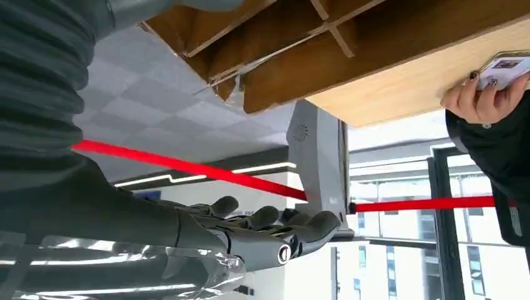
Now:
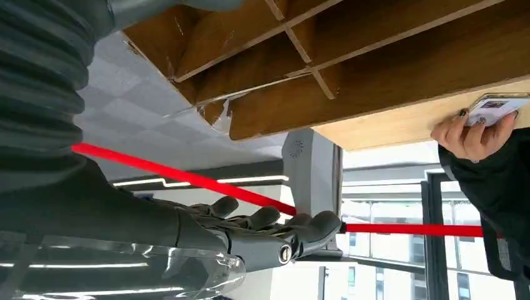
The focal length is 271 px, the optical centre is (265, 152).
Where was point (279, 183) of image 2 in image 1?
[285, 170]
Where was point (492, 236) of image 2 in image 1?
[504, 203]
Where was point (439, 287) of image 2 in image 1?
[450, 262]
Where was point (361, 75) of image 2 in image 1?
[379, 29]
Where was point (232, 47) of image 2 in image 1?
[245, 11]
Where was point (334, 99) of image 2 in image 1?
[352, 56]
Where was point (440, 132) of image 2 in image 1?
[451, 98]
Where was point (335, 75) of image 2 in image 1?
[352, 33]
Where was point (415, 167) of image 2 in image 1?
[420, 144]
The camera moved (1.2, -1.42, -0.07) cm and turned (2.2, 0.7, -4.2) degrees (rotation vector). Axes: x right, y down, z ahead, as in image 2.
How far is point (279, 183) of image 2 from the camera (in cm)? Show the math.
Match in image 1: (285, 170)
Lens distortion: small
With the camera's turn undone = (285, 170) rotated by (-2.2, -0.7, 4.2) degrees = (280, 182)
Parallax in x = 280 − 279 = 1 px, too small to triangulate
Depth by eye ≈ 349.3 cm
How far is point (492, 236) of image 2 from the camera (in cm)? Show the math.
Match in image 1: (504, 203)
Lens distortion: small
With the camera's turn undone = (504, 203) rotated by (-2.2, -0.7, 4.2) degrees = (496, 231)
Parallax in y = 231 − 236 = -5 px, too small to triangulate
Depth by eye ≈ 95.9 cm
